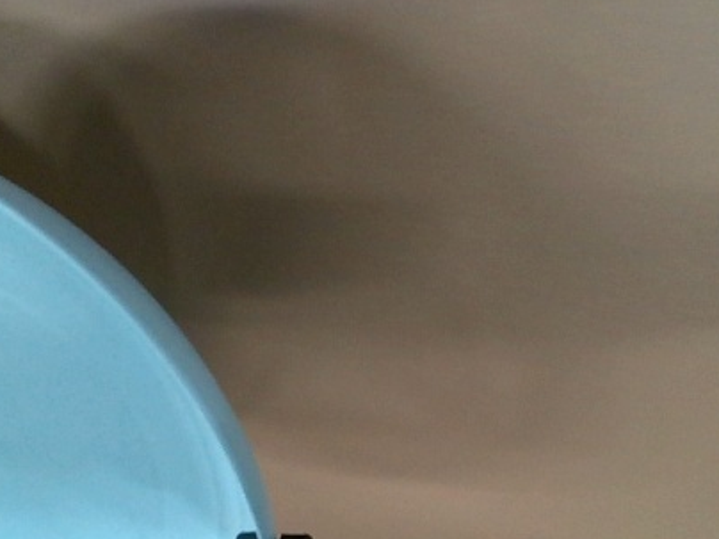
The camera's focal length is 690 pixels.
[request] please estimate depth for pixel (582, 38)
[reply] It's 18.4 centimeters away.
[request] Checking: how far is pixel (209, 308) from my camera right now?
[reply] Its depth is about 26.7 centimeters.
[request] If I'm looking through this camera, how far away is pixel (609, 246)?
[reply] 21.8 centimeters from the camera.
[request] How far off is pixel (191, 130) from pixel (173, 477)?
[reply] Close to 11.0 centimeters.
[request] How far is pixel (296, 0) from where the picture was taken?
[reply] 19.2 centimeters, roughly.
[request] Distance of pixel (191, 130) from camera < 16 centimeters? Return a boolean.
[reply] False
